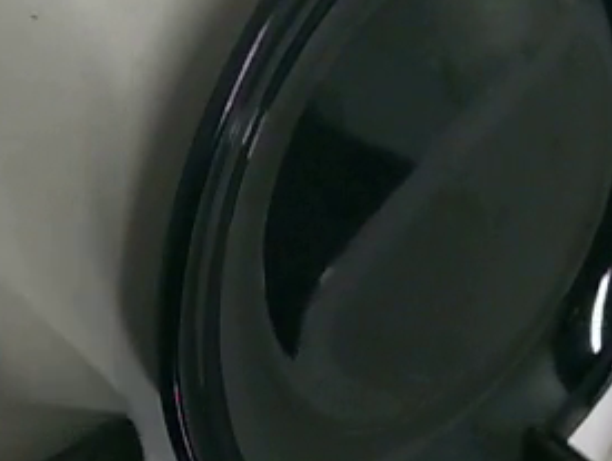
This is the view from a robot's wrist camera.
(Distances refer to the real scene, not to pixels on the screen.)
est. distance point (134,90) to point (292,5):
0.025 m
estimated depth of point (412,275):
0.164 m
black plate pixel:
(448,199)
